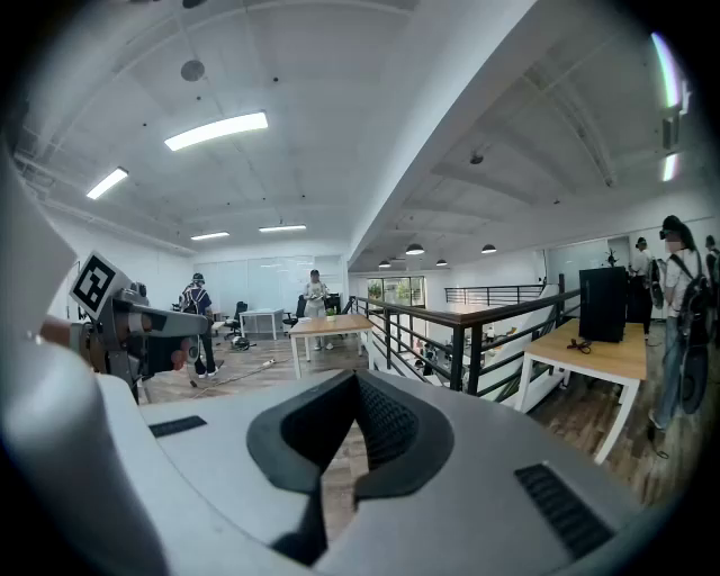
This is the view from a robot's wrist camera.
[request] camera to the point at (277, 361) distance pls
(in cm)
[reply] approximately 272 cm
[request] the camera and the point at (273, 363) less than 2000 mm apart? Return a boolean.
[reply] false
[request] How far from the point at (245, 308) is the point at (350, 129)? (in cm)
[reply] approximately 523 cm
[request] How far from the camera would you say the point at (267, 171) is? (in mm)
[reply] approximately 3017 mm
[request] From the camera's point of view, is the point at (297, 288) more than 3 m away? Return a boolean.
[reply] true
